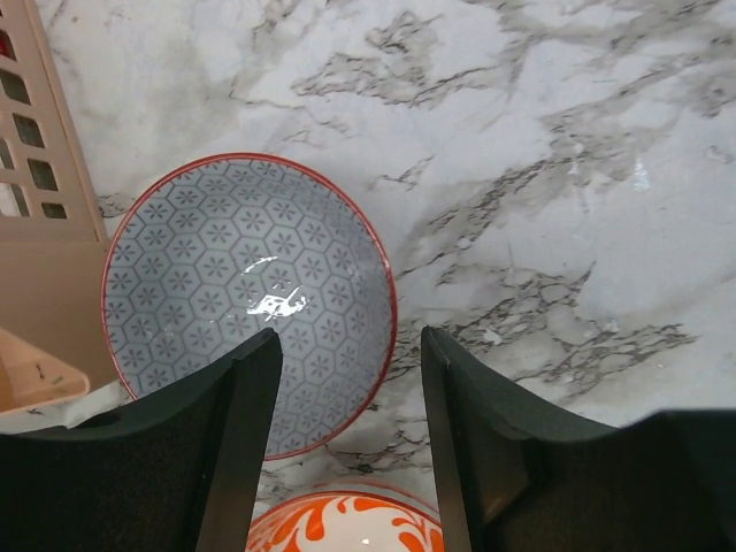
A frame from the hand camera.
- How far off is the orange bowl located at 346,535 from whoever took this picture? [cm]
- 22.0 cm
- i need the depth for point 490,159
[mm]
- 209 mm
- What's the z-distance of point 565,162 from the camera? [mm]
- 205 mm
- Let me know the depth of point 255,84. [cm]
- 21.8 cm
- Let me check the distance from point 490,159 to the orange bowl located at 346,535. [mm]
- 194 mm
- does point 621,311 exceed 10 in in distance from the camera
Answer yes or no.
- no
